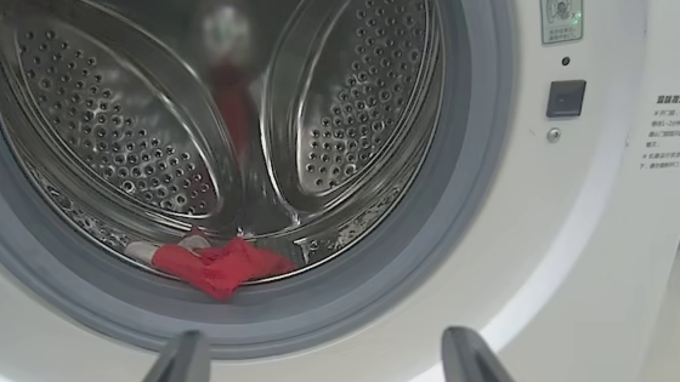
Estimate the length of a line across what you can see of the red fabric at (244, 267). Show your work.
Actual span ≈ 7.5 cm
Opposite edges: (171, 275), (290, 263)
Apparent span = √((290 - 171)² + (275 - 263)²) = 120 px
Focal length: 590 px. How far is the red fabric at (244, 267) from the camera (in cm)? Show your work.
Distance from the camera = focal length × actual span / apparent span = 590 × 7.5 / 120 = 36.9 cm
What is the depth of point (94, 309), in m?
0.349
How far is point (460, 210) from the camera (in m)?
0.341
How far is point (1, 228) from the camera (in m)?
0.319
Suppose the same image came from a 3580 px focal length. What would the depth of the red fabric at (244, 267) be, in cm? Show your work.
Distance from the camera = focal length × actual span / apparent span = 3580 × 7.5 / 120 = 223.8 cm
